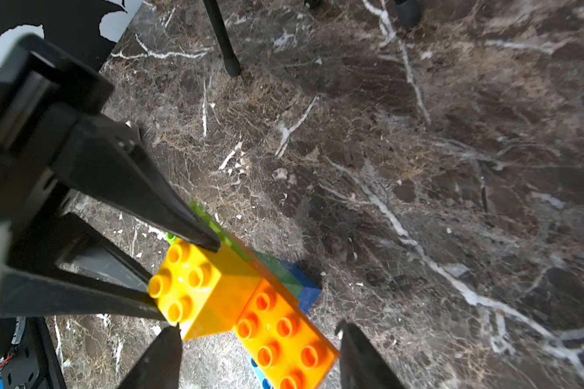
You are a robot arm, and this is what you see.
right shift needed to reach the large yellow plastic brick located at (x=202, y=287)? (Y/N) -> N
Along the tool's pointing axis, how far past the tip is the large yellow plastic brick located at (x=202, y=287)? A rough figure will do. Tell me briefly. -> The large yellow plastic brick located at (x=202, y=287): 3 centimeters.
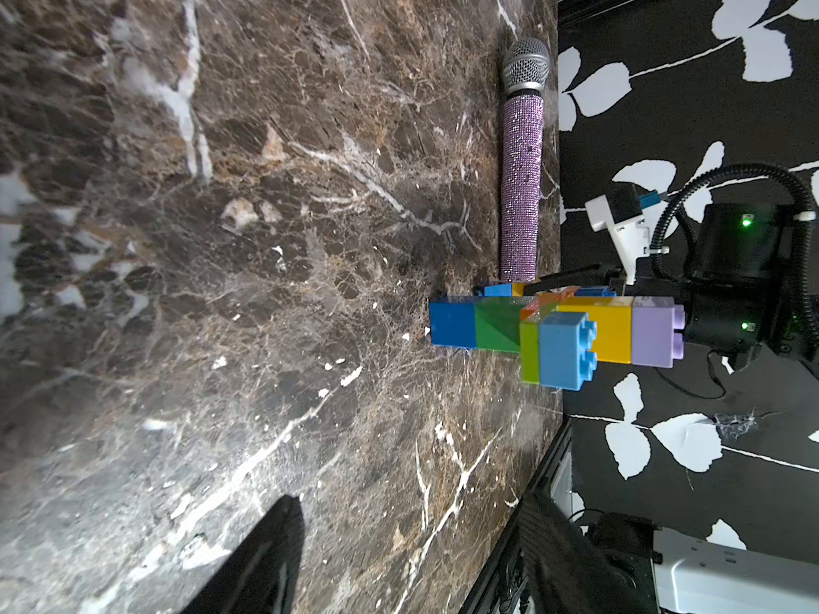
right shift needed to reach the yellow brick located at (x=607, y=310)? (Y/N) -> Y
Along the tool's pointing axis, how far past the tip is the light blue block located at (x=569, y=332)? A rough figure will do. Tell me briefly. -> The light blue block located at (x=569, y=332): 9 centimeters.
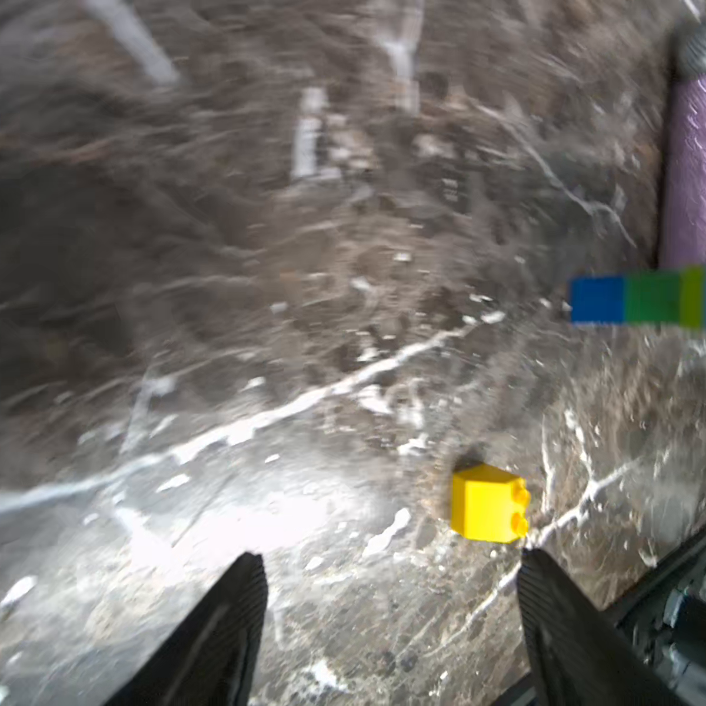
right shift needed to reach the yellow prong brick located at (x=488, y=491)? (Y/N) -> Y
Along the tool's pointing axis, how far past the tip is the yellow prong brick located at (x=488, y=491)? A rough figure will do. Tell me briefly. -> The yellow prong brick located at (x=488, y=491): 10 centimeters.
